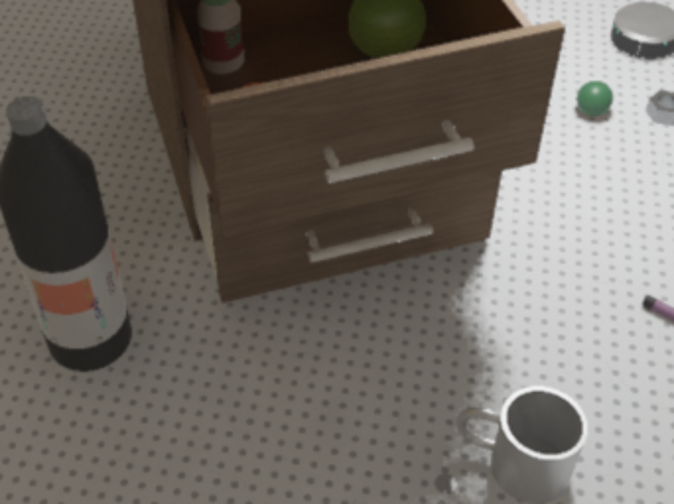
The segment joining the bottle located at column 62, row 241 and the mug located at column 537, row 432 has a length of 46.2 cm.
The segment joining the nut located at column 667, row 107 and the point at column 428, row 203 has a length of 39.9 cm.
The segment joining the point at column 481, row 213 and the point at column 255, row 154 has a length of 33.0 cm.
The segment joining the point at column 56, row 176 and the point at column 154, row 176 has a length of 36.5 cm.
The segment joining the point at column 182, row 158 and the point at column 570, row 441 has a length of 45.7 cm.
